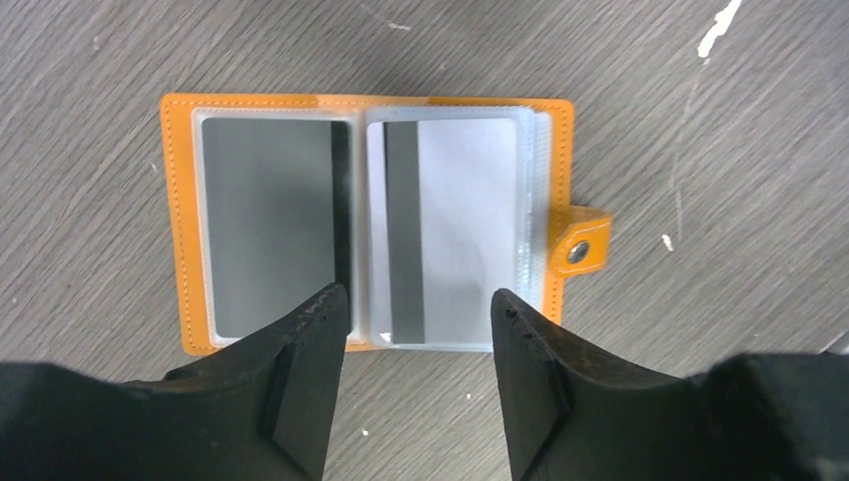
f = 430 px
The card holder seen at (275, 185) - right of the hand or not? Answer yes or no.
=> No
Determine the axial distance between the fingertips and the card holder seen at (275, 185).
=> 4.0 cm
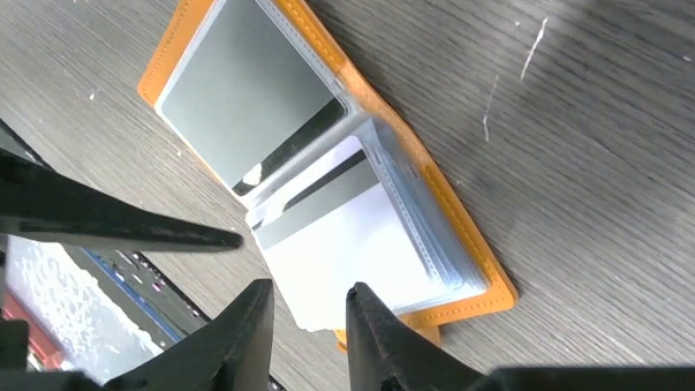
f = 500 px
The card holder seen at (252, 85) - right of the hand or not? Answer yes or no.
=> No
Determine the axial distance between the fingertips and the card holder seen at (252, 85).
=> 7.5 cm
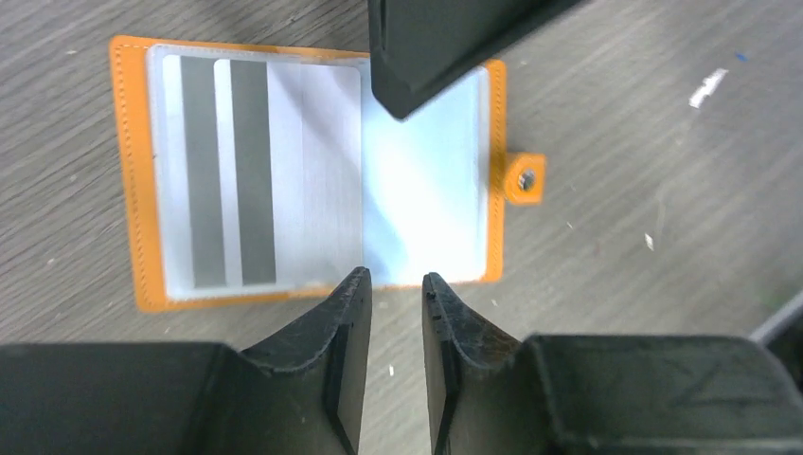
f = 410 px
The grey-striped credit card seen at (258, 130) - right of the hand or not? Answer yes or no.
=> No
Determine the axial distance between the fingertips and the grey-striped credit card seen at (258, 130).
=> 5.5 cm
